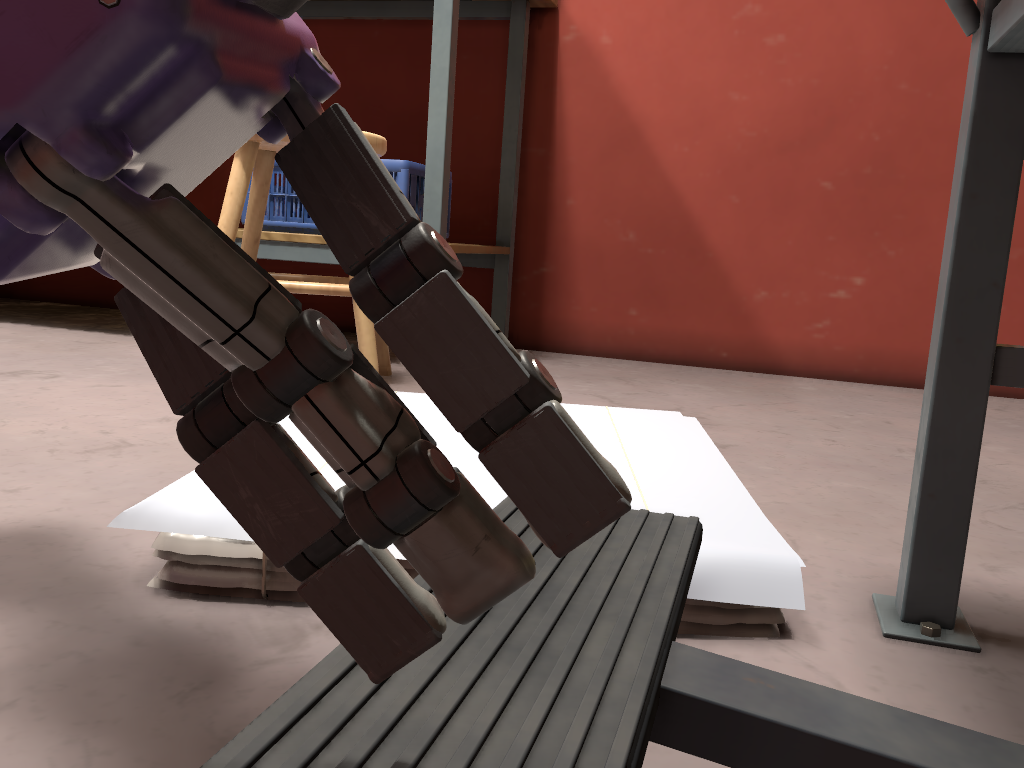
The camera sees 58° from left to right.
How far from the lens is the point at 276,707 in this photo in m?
0.25

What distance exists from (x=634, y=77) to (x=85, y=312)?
1.66 m

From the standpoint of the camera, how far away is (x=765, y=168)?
2.25m

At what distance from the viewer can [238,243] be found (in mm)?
2000

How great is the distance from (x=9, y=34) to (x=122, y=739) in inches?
18.00

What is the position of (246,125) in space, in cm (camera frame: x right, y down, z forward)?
(-5.9, -5.7, 20.5)

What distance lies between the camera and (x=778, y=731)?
0.28 metres

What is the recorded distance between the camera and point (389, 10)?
2.38 meters

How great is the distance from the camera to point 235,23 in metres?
0.17

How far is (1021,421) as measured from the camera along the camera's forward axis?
6.012 ft

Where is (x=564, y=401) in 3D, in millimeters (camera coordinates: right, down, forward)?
(96, 32, 1701)

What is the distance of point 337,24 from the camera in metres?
2.50

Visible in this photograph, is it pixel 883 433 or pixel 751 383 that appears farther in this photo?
pixel 751 383

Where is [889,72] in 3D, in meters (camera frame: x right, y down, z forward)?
(0.875, -0.722, 2.151)

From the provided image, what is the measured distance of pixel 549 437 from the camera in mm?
199

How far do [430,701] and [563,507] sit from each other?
3.47 inches

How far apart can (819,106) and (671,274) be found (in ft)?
1.71

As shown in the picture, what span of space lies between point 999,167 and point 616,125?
1.73 meters

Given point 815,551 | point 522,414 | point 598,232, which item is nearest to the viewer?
point 522,414

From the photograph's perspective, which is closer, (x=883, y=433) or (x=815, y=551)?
(x=815, y=551)

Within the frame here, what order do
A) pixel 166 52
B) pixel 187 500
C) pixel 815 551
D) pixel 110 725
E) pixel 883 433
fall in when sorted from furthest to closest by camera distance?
pixel 883 433 > pixel 815 551 > pixel 187 500 > pixel 110 725 > pixel 166 52

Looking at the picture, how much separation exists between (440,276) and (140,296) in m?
0.06

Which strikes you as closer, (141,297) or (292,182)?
(141,297)
